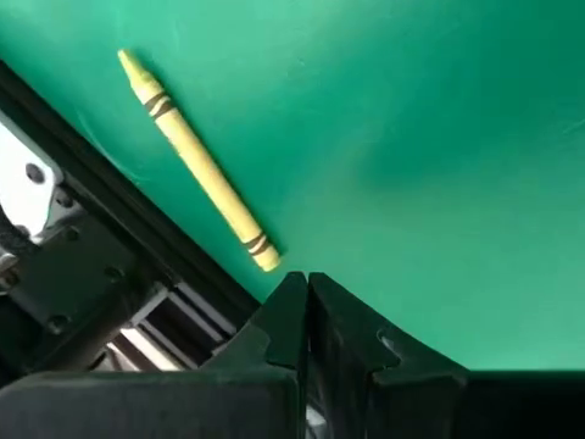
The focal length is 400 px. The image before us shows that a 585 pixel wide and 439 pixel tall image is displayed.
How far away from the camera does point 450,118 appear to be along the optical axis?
4.49 inches

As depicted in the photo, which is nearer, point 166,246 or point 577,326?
point 577,326

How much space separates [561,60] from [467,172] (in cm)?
3.6

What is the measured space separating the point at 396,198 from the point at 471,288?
1.75 inches

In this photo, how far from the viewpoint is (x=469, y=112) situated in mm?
111

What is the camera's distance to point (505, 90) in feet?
0.341

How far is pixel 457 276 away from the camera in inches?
5.76

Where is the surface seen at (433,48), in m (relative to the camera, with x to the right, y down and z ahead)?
(0.037, -0.045, 0.105)

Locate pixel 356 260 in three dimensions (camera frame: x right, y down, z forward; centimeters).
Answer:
(2.6, 1.7, 16.4)

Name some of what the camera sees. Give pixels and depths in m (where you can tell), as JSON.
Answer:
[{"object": "dark frame rail", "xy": [107, 200]}, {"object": "single yellow crayon", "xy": [198, 159], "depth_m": 0.153}]

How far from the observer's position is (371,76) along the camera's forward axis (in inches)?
4.60

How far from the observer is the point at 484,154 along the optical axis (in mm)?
115

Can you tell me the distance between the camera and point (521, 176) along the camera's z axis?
0.115 metres

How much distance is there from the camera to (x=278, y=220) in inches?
6.55

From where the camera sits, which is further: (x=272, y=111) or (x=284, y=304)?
(x=272, y=111)

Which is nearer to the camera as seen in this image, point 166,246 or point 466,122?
point 466,122

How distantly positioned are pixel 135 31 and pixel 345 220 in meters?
0.106

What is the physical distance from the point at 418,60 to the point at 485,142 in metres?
0.030
